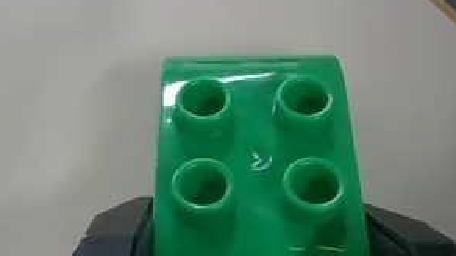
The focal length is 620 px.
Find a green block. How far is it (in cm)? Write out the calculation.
Position in the image: (256, 252)
Edge pixels: (155, 225), (366, 225)
Size in the image = 366 - 155 = 211 px
Real size ≈ 2.9 cm
Distance = focal length × real size / size in the image = 620 × 2.9 / 211 = 8.5 cm
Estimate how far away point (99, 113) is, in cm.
12.2
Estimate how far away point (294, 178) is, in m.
0.09
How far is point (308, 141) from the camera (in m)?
0.09
